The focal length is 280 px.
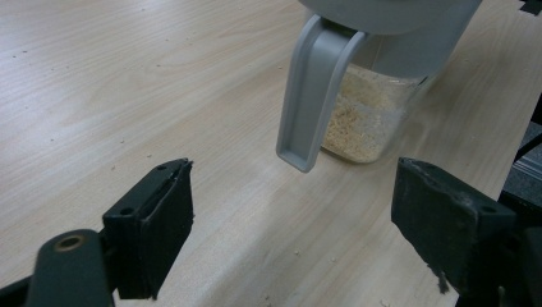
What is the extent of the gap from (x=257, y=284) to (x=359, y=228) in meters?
0.06

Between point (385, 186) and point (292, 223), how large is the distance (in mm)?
66

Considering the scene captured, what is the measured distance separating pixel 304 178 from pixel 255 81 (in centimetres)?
10.4

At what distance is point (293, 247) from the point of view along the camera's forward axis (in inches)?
5.77

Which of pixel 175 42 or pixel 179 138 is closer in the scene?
pixel 179 138

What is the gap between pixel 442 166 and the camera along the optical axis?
0.19 metres

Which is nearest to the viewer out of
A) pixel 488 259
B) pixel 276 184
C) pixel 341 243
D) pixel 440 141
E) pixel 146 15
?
pixel 488 259

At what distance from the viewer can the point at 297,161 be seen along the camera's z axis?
0.15 meters

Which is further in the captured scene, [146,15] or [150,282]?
[146,15]

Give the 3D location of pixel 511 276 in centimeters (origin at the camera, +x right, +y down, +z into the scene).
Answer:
(5.3, 2.7, 6.1)

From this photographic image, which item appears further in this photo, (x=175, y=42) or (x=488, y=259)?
(x=175, y=42)

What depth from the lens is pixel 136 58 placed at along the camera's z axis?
9.75 inches

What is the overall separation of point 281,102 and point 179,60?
0.343 ft

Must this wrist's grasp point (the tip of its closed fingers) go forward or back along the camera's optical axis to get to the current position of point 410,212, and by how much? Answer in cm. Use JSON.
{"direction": "back", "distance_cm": 2.6}

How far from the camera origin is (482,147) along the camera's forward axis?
0.657 feet

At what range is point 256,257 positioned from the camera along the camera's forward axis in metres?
0.14

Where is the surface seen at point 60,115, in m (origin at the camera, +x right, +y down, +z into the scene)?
(-0.151, -0.027, 0.198)

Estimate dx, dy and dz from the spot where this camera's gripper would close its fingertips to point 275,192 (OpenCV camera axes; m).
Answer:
(-0.007, 0.016, 0.054)

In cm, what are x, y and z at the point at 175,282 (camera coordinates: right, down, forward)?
(-4.6, 6.2, 13.3)

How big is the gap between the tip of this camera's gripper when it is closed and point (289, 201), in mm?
55

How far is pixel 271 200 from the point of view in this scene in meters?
0.16

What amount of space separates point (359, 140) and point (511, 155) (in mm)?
123

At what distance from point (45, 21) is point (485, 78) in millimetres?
436

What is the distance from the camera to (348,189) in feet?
0.56

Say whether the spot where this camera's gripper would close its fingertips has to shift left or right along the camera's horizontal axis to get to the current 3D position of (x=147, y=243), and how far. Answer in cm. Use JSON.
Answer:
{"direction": "left", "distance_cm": 3.9}

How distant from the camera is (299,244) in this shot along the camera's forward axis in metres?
0.15

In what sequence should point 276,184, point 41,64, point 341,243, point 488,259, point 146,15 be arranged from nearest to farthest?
point 488,259 < point 341,243 < point 276,184 < point 41,64 < point 146,15
